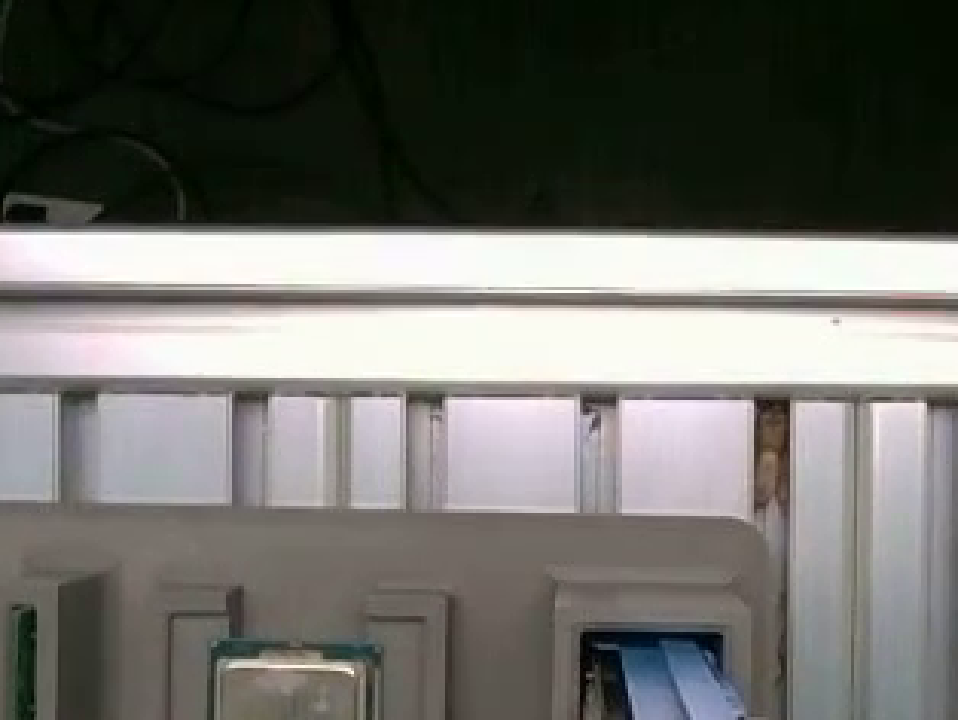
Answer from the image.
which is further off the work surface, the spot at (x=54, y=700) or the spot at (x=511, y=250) The spot at (x=54, y=700).
